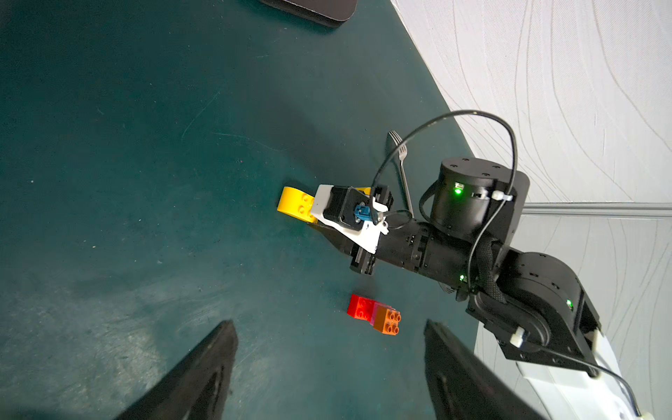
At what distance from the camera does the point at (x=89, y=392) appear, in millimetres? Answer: 204 mm, roughly.
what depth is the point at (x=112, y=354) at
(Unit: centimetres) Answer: It's 21.3 cm away.
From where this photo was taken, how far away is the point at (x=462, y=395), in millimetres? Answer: 77 mm from the camera.
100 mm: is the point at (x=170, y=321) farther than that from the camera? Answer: Yes
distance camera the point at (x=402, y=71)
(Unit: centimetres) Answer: That's 49.4 cm.
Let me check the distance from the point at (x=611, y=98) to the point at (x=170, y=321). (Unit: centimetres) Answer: Looks like 83.1 cm.
